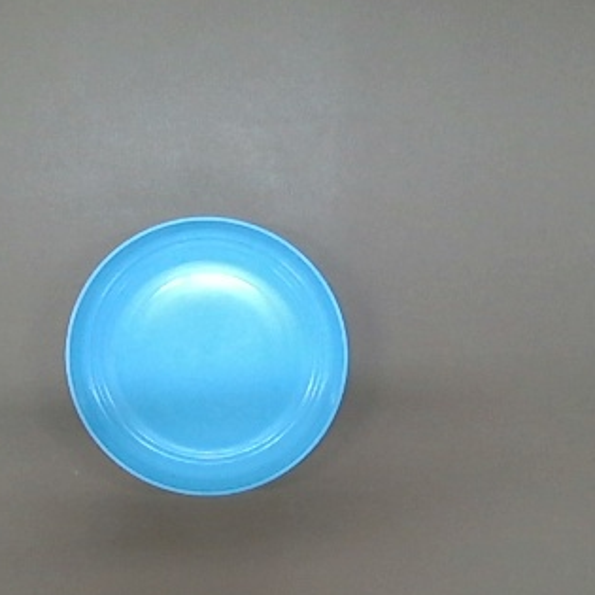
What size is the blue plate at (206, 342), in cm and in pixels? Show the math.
Actual span ≈ 19.7 cm
Edge pixels: (67, 356), (346, 356)
Apparent span = 346 - 67 = 279 px
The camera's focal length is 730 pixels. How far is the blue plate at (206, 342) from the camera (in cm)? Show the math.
Depth = focal length * actual span / apparent span = 730 * 19.7 / 279 = 51.5 cm
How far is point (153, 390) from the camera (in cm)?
53.4
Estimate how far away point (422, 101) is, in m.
0.51
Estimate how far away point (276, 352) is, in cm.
53.1
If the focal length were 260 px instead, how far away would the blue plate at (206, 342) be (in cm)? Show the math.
Depth = focal length * actual span / apparent span = 260 * 19.7 / 279 = 18.4 cm
